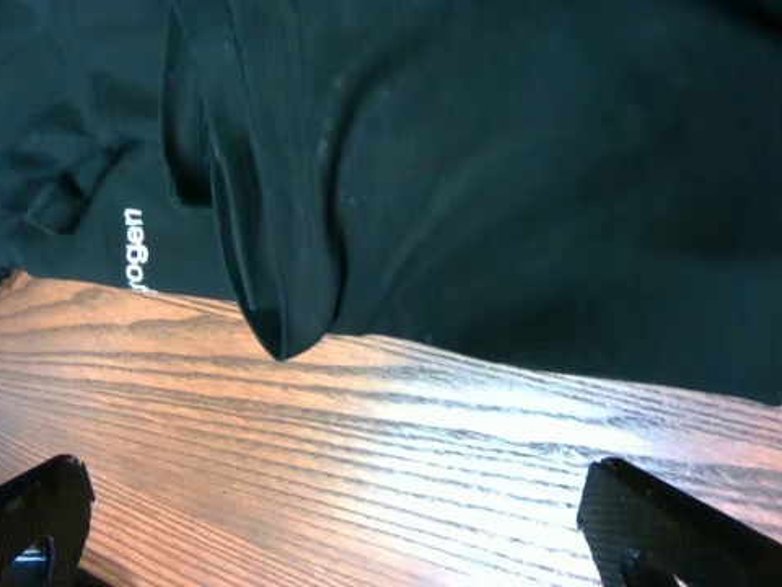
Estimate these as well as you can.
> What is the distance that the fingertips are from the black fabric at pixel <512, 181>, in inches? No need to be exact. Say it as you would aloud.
five inches
